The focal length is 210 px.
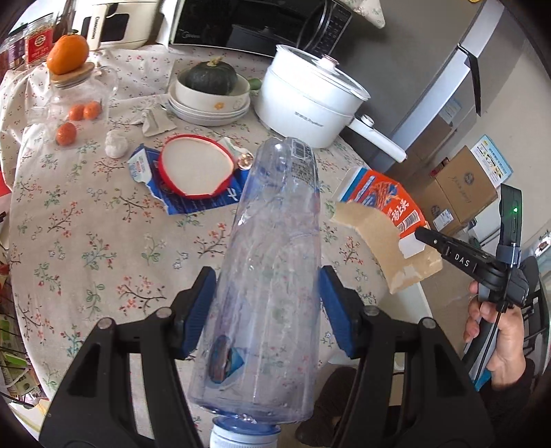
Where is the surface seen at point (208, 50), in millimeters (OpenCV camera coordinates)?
(-145, -418, 395)

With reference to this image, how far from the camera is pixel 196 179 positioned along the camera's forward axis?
0.969 ft

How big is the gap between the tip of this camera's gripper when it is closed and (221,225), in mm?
156

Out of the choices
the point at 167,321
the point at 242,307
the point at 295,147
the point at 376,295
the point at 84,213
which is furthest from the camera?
the point at 376,295

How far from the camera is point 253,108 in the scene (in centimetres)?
47.5

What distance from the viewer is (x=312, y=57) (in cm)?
42.1

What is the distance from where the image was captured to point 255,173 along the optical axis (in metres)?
0.156

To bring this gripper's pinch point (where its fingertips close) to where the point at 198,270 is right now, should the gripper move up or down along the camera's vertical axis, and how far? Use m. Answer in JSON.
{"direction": "down", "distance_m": 0.026}

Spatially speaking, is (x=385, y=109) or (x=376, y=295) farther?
(x=385, y=109)

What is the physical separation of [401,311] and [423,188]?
91.5 cm

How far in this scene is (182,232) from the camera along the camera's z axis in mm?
246

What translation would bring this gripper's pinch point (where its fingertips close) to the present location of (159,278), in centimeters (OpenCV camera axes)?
(-11.6, 3.3, 7.3)

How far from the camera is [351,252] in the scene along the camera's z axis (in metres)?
0.331

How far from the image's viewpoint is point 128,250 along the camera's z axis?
204 mm

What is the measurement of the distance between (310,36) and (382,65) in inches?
10.96

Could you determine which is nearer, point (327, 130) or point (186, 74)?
point (186, 74)

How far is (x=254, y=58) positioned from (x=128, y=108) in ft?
1.172

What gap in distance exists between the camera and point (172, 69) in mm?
383

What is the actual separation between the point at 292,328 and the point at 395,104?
2.338ft

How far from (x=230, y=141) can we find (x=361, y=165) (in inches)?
14.41

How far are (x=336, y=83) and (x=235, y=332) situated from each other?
1.296 feet

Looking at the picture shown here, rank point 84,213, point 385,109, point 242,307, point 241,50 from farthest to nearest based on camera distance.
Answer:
point 385,109 → point 241,50 → point 84,213 → point 242,307

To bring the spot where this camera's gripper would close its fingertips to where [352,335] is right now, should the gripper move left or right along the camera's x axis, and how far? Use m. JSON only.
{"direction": "right", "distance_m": 0.034}

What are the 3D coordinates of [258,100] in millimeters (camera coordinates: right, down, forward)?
(-18, -260, 425)

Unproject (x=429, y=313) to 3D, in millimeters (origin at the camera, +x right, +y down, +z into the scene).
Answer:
(435, 258, 395)

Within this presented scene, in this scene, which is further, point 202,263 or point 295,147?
point 202,263

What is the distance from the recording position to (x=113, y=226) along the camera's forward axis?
209mm
